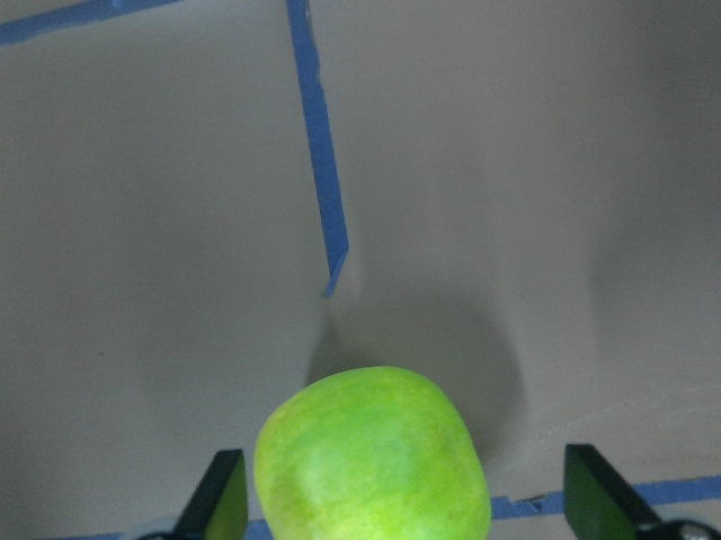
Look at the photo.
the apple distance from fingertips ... 17 mm
